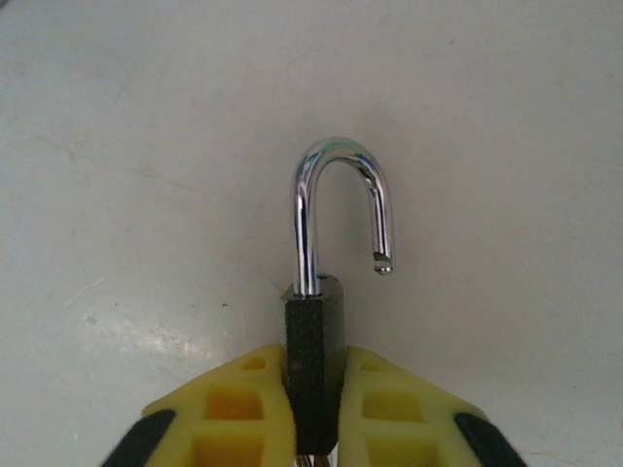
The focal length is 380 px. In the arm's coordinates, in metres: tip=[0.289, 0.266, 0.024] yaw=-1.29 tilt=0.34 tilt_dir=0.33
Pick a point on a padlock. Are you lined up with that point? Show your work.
Padlock: at (314, 354)
Going straight down, the gripper lands at: (315, 370)
Gap right in the image ≈ -0.001 m
Gap up in the image ≈ 0.013 m
Image right, in the arm's axes = (cos(yaw), sin(yaw)) = (cos(-1.29), sin(-1.29)) = (0.277, -0.961)
Image up, in the arm's axes = (-sin(yaw), cos(yaw)) = (0.961, 0.277)
Move = gap right · image right + gap up · image up = -0.001 · (0.277, -0.961) + 0.013 · (0.961, 0.277) = (0.012, 0.005) m
New position = tip + move = (0.289, 0.266) + (0.012, 0.005) = (0.301, 0.271) m
Distance to move = √(0.012² + 0.005²) = 0.013 m
Lined up (within 0.02 m)? 0.013 < 0.02, so yes
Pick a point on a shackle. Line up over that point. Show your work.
Shackle: at (337, 149)
Going straight down, the gripper lands at: (315, 370)
Gap right in the image ≈ 0.004 m
Gap up in the image ≈ 0.053 m
Image right, in the arm's axes = (cos(yaw), sin(yaw)) = (cos(-1.29), sin(-1.29)) = (0.277, -0.961)
Image up, in the arm's axes = (-sin(yaw), cos(yaw)) = (0.961, 0.277)
Move = gap right · image right + gap up · image up = 0.004 · (0.277, -0.961) + 0.053 · (0.961, 0.277) = (0.052, 0.011) m
New position = tip + move = (0.289, 0.266) + (0.052, 0.011) = (0.341, 0.277) m
Distance to move = √(0.052² + 0.011²) = 0.053 m
Lined up before the move (within 0.02 m)? 0.053 ≥ 0.02, so no
